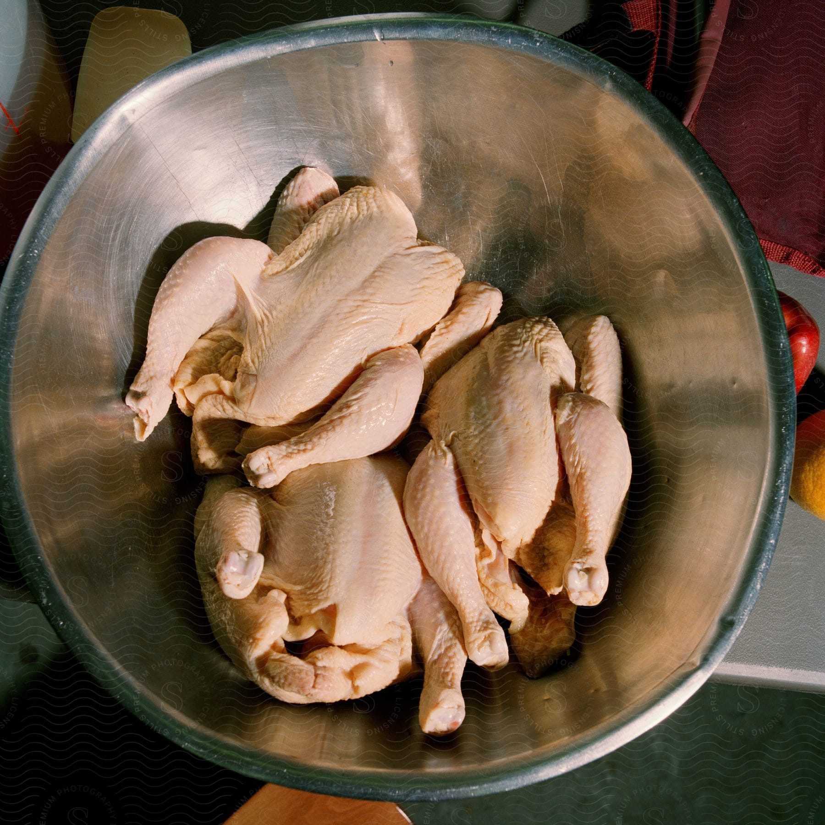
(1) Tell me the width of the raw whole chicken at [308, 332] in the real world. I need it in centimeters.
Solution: 17.9 centimeters
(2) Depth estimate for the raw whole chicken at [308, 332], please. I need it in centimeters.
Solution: 62.6 centimeters
